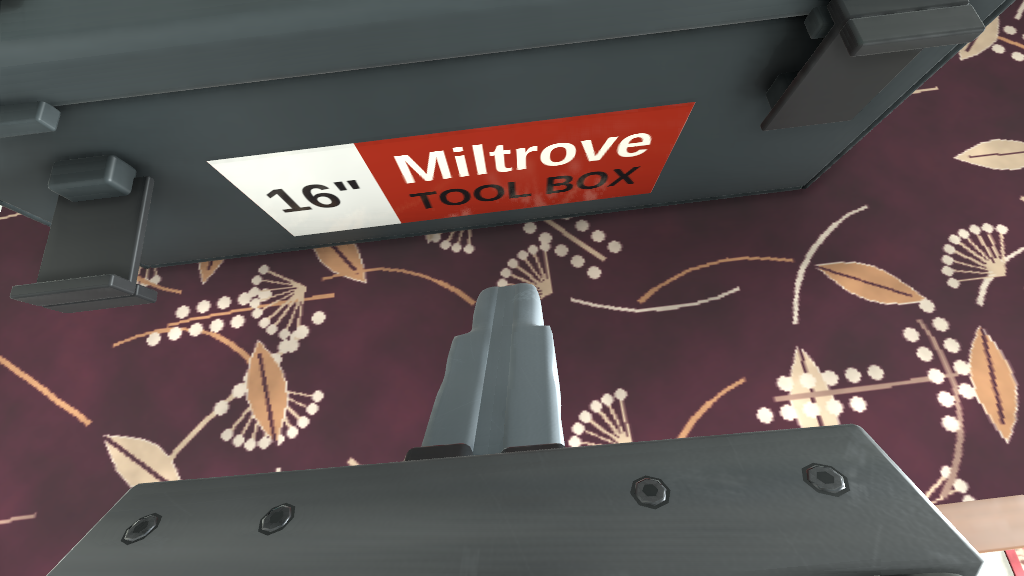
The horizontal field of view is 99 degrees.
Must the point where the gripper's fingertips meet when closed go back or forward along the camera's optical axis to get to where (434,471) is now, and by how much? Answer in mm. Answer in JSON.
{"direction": "back", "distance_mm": 89}

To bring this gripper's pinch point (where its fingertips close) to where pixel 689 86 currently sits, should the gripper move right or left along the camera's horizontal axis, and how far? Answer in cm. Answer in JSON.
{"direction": "right", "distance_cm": 6.9}

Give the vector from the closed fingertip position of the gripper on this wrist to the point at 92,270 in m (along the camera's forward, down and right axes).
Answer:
(0.010, -0.014, -0.156)

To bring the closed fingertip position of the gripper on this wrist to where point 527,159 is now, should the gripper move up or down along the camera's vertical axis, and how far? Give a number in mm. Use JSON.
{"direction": "up", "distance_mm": 67}

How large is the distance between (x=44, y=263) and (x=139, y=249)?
0.112 feet

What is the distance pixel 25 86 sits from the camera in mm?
130

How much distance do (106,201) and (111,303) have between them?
0.134 feet

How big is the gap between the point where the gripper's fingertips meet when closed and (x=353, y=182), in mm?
105

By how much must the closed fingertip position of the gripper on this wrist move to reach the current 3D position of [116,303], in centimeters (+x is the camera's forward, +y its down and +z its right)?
(1.5, -0.2, -15.1)

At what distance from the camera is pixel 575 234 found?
259 mm

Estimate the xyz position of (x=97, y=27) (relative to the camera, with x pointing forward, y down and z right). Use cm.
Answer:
(12.1, -7.2, -11.5)

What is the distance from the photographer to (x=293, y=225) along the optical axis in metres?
0.233

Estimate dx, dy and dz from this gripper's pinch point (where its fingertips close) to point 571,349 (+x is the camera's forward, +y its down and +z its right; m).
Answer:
(0.084, 0.025, 0.032)

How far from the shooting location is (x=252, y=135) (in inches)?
6.61

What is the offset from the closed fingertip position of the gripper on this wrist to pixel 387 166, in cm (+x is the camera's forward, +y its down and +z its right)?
(4.2, -6.2, -5.5)

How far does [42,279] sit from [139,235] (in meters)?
0.036

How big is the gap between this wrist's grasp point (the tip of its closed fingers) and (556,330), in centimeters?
9.3

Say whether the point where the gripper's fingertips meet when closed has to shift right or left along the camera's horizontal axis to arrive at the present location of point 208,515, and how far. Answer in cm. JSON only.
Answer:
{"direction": "left", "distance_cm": 4.3}

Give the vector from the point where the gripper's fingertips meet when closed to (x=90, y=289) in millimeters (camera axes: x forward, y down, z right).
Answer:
(1, -7, -147)

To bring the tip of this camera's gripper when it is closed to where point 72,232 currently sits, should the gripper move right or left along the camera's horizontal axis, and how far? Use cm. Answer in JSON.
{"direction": "left", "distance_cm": 16.9}
